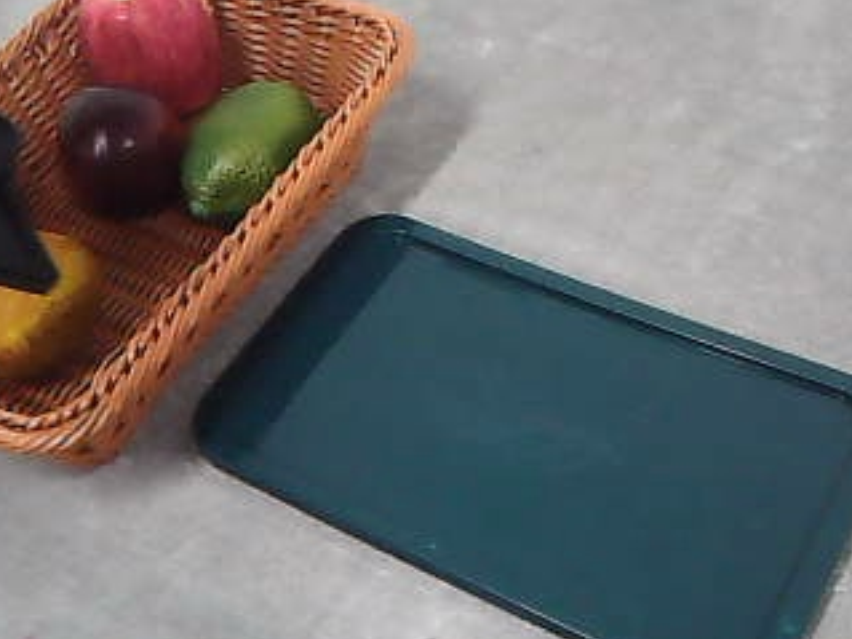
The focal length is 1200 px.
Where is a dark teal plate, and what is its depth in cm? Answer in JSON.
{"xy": [551, 447], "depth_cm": 50.5}
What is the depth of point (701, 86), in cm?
62.9
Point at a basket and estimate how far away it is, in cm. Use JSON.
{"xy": [97, 426], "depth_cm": 46.7}
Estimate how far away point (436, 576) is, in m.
0.477
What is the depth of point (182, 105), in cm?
59.6
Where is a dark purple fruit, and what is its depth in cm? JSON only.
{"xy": [116, 145], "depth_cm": 55.7}
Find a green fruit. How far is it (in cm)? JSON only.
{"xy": [249, 143], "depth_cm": 55.0}
